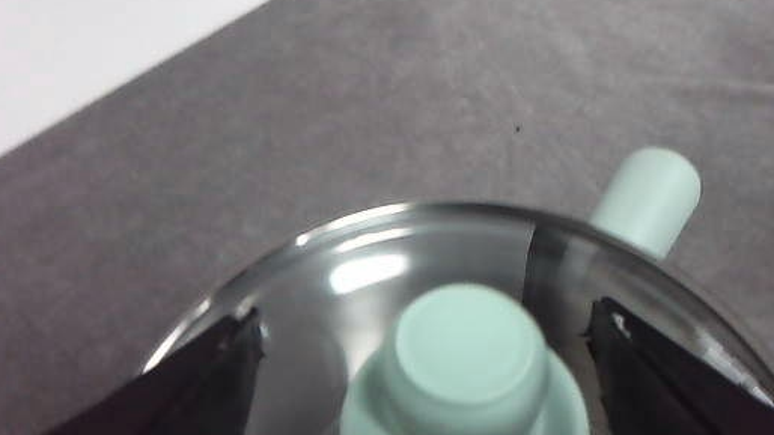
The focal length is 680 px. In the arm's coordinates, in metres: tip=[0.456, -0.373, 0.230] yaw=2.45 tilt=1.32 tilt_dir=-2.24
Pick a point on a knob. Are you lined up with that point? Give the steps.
Knob: pixel (464, 392)
Spot straight below the gripper: (434, 337)
Error right in the image: about 0.005 m
Error up in the image: about -0.010 m
Image right, in the arm's axes = (cos(yaw), sin(yaw)) = (cos(2.45), sin(2.45)) = (-0.770, 0.638)
Image up, in the arm's axes = (-sin(yaw), cos(yaw)) = (-0.638, -0.770)
Move = error right * image right + error up * image up = 0.005 * (-0.770, 0.638) + (-0.010) * (-0.638, -0.770) = (0.003, 0.011) m
Goal = tip + move = (0.456, -0.373) + (0.003, 0.011) = (0.459, -0.362) m
Length of the move = sqrt(0.003^2 + 0.011^2) = 0.011 m
Lined up (within 0.02 m)? 0.011 < 0.02, so yes
